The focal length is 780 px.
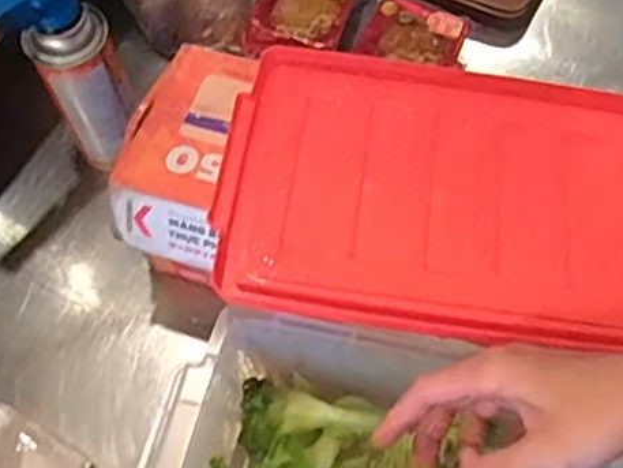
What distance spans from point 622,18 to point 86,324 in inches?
25.07

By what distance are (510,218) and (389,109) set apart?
123 mm

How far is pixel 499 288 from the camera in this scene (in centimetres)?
52.9

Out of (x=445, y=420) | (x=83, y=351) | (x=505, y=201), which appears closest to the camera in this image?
(x=445, y=420)

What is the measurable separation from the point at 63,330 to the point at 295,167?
28.3 cm

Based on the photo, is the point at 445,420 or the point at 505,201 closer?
the point at 445,420

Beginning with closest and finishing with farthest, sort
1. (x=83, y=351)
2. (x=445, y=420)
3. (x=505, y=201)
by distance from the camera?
(x=445, y=420), (x=505, y=201), (x=83, y=351)

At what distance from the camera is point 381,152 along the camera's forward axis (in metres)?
0.57

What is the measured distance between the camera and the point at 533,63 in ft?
2.77

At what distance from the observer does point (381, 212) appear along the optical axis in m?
0.56

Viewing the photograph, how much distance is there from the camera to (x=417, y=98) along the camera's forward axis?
59.5 cm

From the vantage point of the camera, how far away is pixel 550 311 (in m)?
0.52

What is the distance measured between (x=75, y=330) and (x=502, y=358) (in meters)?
0.42

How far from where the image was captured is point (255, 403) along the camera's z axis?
0.60 m

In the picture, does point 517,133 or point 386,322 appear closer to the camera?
point 386,322

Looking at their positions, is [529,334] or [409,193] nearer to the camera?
[529,334]

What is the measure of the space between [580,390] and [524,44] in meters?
0.53

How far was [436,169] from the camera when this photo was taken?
1.886ft

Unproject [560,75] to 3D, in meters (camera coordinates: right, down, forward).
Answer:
(0.275, -0.174, 0.844)

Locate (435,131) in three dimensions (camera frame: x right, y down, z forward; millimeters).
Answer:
(94, -77, 584)

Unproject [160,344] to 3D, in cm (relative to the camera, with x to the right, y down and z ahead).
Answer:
(-13.0, 9.5, 68.7)

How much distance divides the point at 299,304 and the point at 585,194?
22.6 centimetres

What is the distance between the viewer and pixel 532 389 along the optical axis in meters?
0.41
